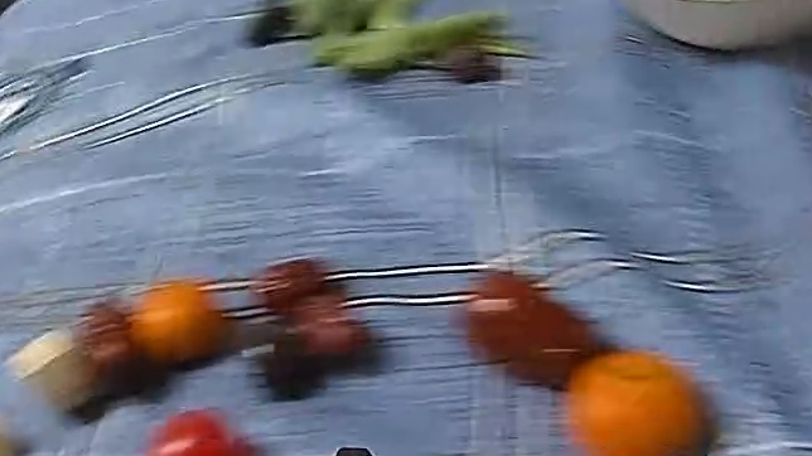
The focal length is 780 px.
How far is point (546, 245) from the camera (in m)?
0.28
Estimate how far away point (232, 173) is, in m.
0.35
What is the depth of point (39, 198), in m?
0.37
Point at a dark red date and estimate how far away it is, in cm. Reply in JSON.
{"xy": [528, 331], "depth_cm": 23.3}
